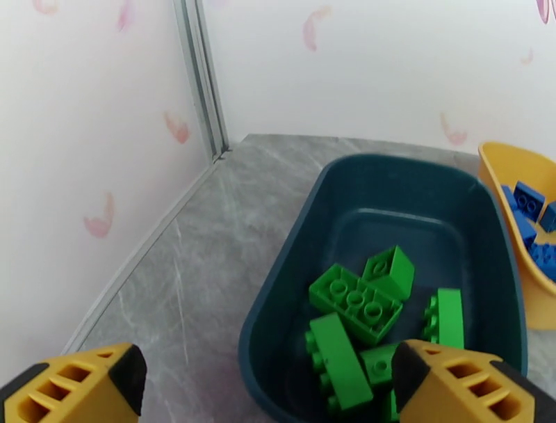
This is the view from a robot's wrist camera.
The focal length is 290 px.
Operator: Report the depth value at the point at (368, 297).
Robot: 7.8in
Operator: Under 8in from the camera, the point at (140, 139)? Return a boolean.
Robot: false
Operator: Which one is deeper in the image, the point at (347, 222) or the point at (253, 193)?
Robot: the point at (253, 193)
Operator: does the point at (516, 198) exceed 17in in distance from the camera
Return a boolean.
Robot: false
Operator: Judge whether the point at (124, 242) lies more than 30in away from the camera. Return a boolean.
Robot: false
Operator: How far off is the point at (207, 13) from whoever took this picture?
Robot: 15.0in
